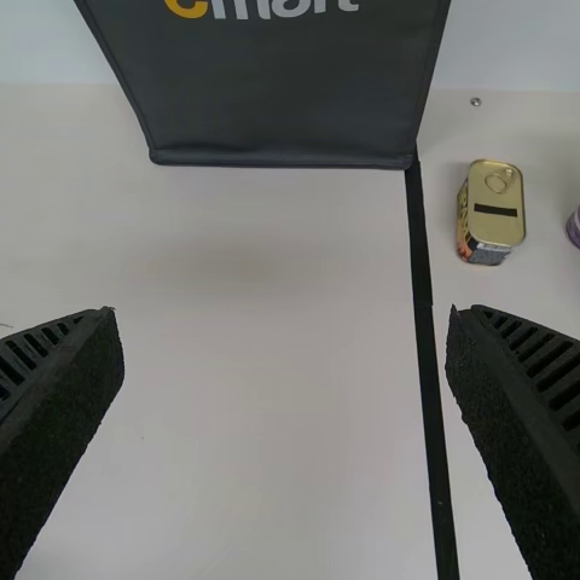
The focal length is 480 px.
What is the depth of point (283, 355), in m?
0.445
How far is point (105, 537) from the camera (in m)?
0.379
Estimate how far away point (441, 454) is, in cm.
41.1
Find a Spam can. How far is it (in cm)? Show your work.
Position in the image: (491, 198)
Edge pixels: (491, 161), (491, 265)
Size in the image = 265 - 161 = 104 px
Physical size ≈ 10.9 cm
Distance from the camera = focal length × physical size / size in the image = 480 × 10.9 / 104 = 50.3 cm
